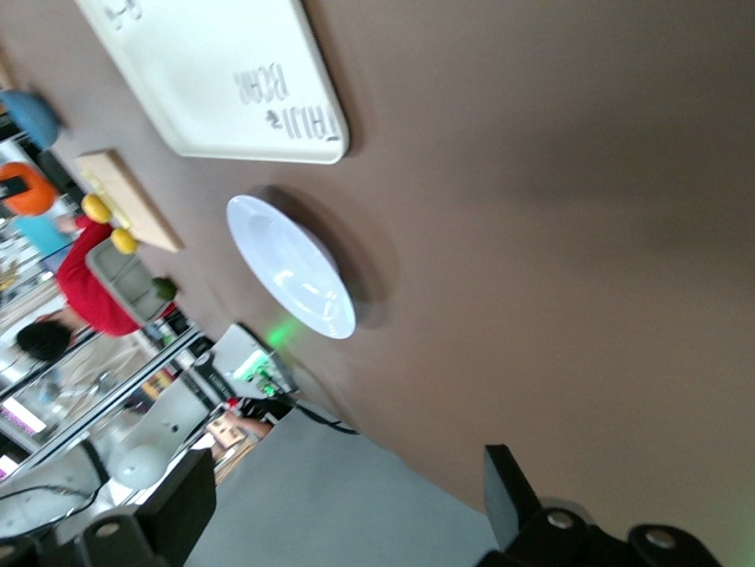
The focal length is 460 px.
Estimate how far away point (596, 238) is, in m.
0.280
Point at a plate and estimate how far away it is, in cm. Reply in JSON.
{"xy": [284, 259], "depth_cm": 60.9}
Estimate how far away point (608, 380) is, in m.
0.354
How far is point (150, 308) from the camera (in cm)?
211.2
